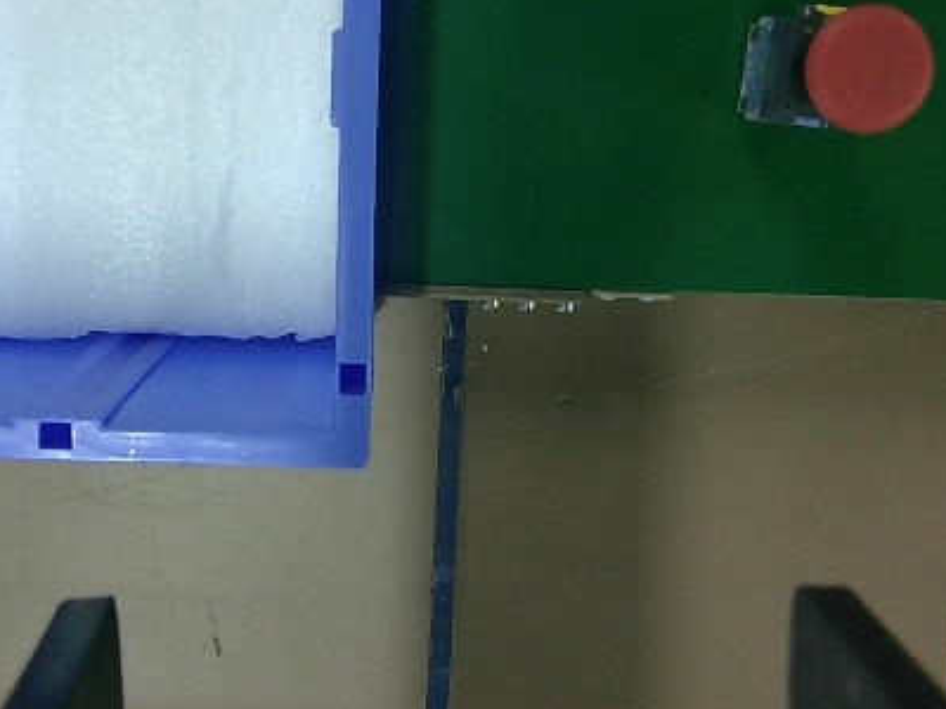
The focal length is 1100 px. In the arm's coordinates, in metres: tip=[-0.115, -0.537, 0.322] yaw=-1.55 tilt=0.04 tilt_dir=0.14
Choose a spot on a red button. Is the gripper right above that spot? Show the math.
Red button: pixel (871, 55)
Going straight down, the gripper lands at: (399, 303)
Gap right in the image ~ 0.142 m
Gap up in the image ~ 0.094 m
Image right, in the arm's axes = (cos(yaw), sin(yaw)) = (cos(-1.55), sin(-1.55)) = (0.021, -1.000)
Image up, in the arm's axes = (-sin(yaw), cos(yaw)) = (1.000, 0.021)
Move = gap right * image right + gap up * image up = 0.142 * (0.021, -1.000) + 0.094 * (1.000, 0.021) = (0.097, -0.140) m
Target = tip + move = (-0.115, -0.537) + (0.097, -0.140) = (-0.018, -0.677) m
Distance to move = sqrt(0.097**2 + (-0.140)**2) = 0.170 m
Lined up (within 0.02 m)? 0.170 >= 0.02, so no
